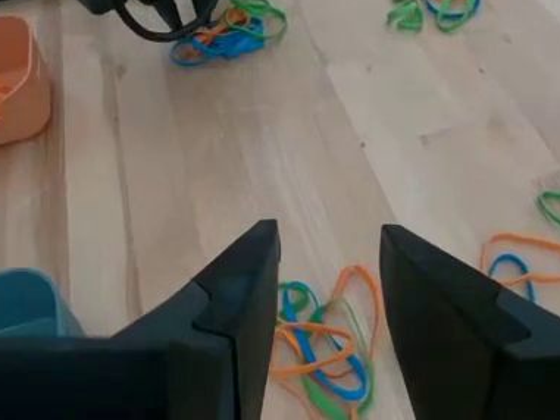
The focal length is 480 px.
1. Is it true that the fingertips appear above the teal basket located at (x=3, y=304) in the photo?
Yes.
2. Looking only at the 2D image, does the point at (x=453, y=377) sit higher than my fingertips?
No.
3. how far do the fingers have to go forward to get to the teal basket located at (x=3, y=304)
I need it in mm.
Measured along the approach axis, the fingertips are short of the teal basket located at (x=3, y=304) by 141 millimeters.
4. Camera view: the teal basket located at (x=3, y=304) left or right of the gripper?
Horizontally, the teal basket located at (x=3, y=304) is offset from the gripper to the left.
